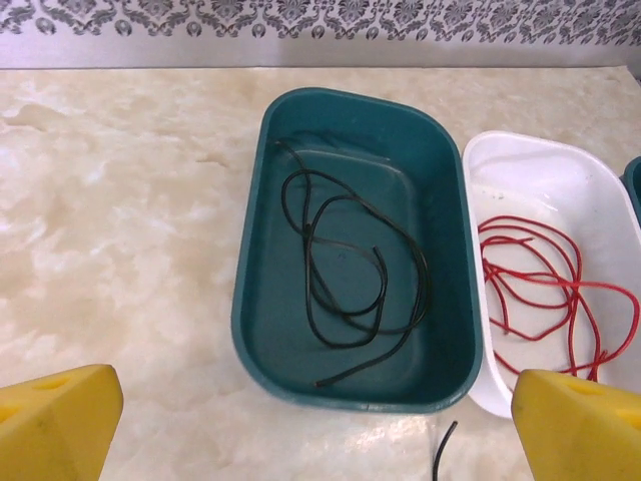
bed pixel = not visible
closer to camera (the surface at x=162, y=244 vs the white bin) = the surface at x=162, y=244
